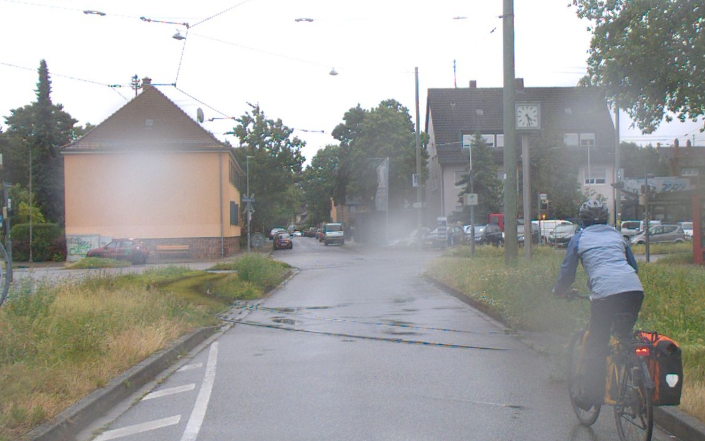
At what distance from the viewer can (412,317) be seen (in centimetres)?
1692

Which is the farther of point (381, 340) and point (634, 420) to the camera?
point (381, 340)

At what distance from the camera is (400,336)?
1390 centimetres

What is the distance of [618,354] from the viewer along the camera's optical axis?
22.5 ft

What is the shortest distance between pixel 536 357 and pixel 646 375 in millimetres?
4191

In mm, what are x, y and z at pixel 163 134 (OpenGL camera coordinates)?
(-12288, 5369, -65680)

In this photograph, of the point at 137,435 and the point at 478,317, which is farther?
the point at 478,317

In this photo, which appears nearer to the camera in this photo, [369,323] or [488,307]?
[369,323]

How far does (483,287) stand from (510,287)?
1655 millimetres

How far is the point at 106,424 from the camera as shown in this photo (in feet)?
23.2

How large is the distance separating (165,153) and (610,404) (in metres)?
59.8

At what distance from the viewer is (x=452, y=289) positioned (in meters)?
24.3

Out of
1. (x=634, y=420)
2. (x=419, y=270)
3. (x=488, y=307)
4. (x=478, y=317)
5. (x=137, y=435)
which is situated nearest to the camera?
(x=634, y=420)

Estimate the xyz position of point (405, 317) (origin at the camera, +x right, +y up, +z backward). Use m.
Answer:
(0.91, -1.57, -16.97)

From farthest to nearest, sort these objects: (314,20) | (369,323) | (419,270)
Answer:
(419,270) > (314,20) > (369,323)

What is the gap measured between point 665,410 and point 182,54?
12.8ft

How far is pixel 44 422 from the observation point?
6564 millimetres

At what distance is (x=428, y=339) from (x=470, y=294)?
755 centimetres

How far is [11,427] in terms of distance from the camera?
6429 millimetres

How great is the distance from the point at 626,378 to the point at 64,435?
12.3 ft

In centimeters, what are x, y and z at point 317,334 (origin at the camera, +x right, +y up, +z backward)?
(-51, -159, -1470)

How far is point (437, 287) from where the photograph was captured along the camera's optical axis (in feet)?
88.0

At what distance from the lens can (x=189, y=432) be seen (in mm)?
7501
